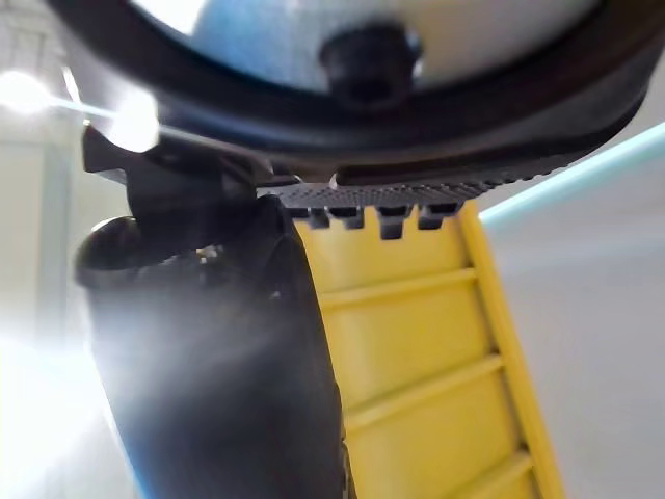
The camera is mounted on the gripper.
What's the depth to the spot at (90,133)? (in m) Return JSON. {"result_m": 0.060}
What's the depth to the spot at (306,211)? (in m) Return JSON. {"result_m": 0.090}
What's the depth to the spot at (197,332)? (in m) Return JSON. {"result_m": 0.054}
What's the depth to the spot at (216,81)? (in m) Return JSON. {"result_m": 0.049}
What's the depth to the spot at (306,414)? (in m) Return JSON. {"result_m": 0.062}
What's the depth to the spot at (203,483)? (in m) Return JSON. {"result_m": 0.057}
